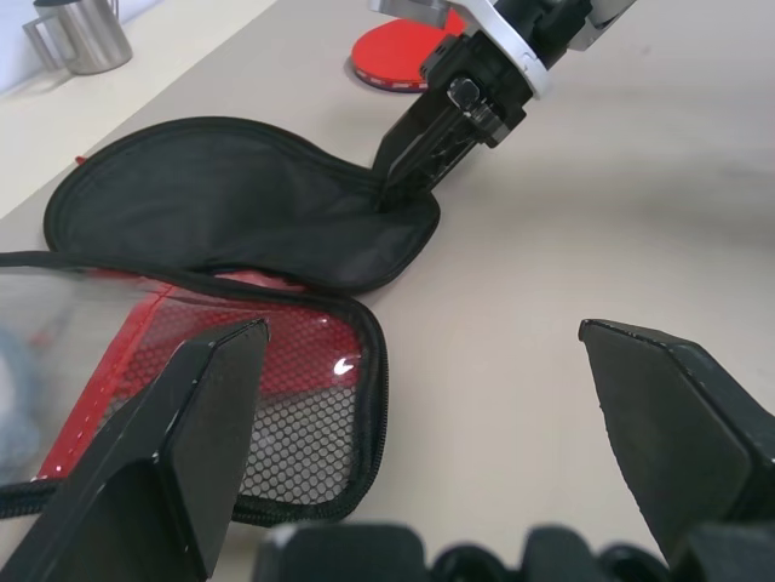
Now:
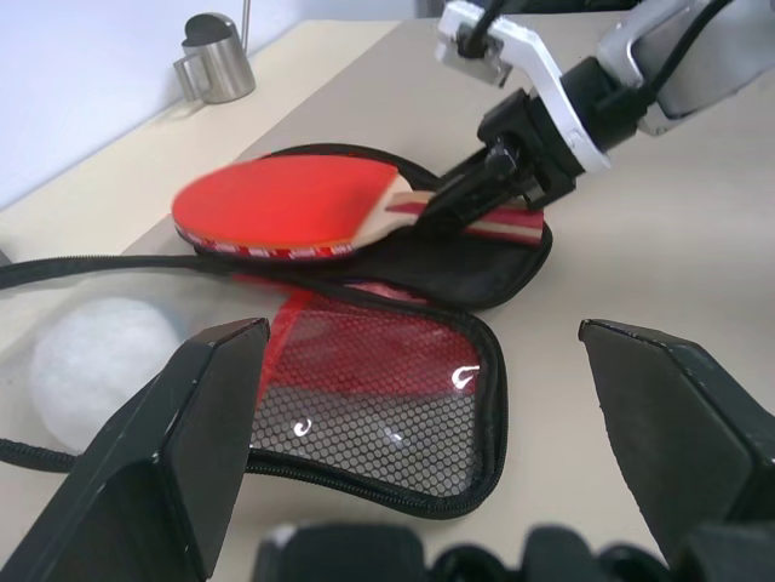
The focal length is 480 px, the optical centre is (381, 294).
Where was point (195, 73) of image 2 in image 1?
[55, 38]
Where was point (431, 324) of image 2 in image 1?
[310, 312]
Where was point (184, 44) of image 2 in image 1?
[37, 4]
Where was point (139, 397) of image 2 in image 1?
on the gripper
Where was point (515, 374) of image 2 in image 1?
[396, 360]
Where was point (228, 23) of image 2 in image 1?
out of view
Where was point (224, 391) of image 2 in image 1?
on the gripper
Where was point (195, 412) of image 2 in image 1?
on the gripper
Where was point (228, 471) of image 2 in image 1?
on the gripper
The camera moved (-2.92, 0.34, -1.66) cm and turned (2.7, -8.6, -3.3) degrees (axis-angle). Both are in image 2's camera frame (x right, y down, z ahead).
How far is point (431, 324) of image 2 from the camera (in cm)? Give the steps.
Same point in image 1: (310, 312)
Lens distortion: small
Without the rotation = (310, 312) rotated by (-2.7, 8.6, 3.3) degrees = (381, 332)
Parallax in x = 381 - 431 = -50 px
Pixels from centre = 381 - 381 = 0 px
Depth = (focal length × move right - pixels from centre × move ahead) / parallax = (480 × (-2.92) - 0 × (-1.66)) / (-50) = (-1401.6 - 0) / (-50) = -1401.6 / (-50) = 28.0 cm
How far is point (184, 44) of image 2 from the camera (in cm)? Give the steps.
Same point in image 1: (37, 4)
Lens distortion: small
Without the rotation = (37, 4) rotated by (-2.7, 8.6, 3.3) degrees = (157, 42)
Parallax in x = 157 - 184 = -27 px
Pixels from centre = 157 - 381 = -224 px
Depth = (focal length × move right - pixels from centre × move ahead) / parallax = (480 × (-2.92) - (-224) × (-1.66)) / (-27) = (-1401.6 - 371.84) / (-27) = -1773.44 / (-27) = 65.7 cm
